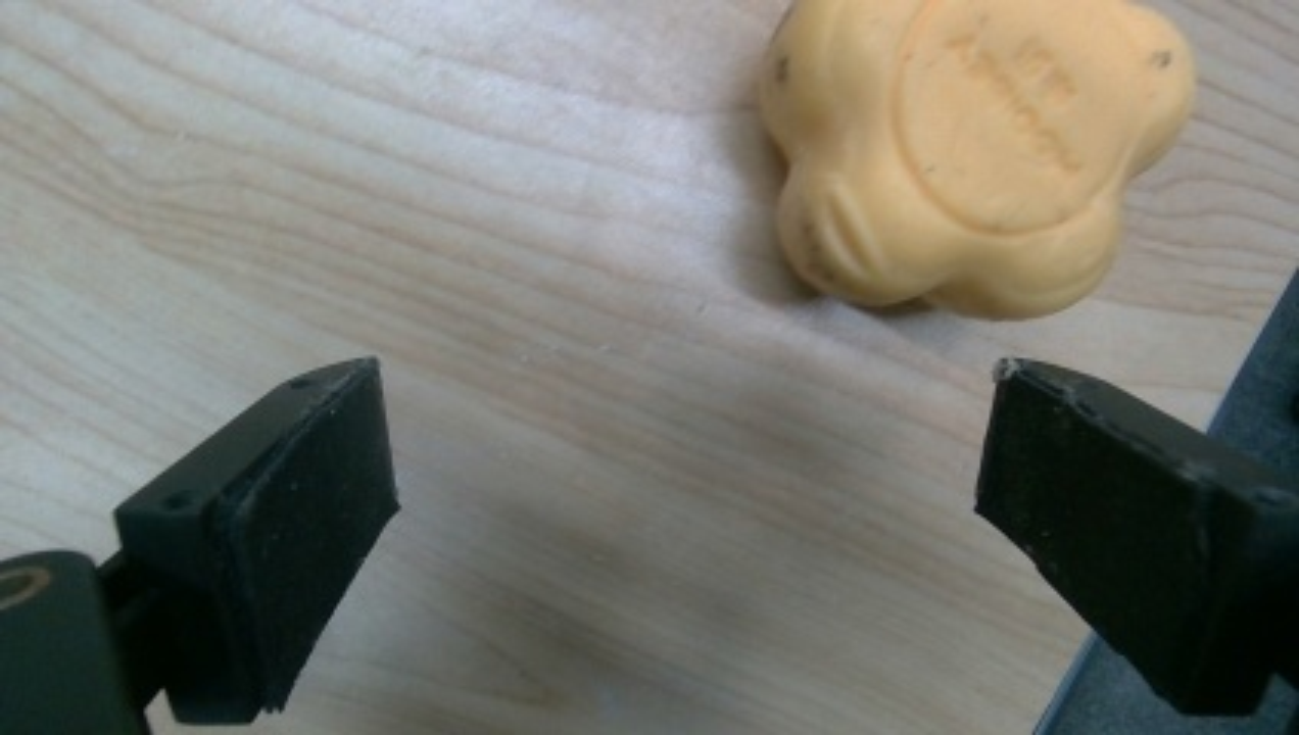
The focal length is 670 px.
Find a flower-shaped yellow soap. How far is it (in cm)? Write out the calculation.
Location: (966, 114)
Edge pixels: (788, 159), (1153, 159)
Size in pixels = 1153 − 788 = 365 px
Actual size ≈ 5.5 cm
Depth = focal length × actual size / size in pixels = 670 × 5.5 / 365 = 10.1 cm
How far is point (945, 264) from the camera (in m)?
0.099
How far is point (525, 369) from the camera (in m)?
0.125
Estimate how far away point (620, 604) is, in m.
0.132
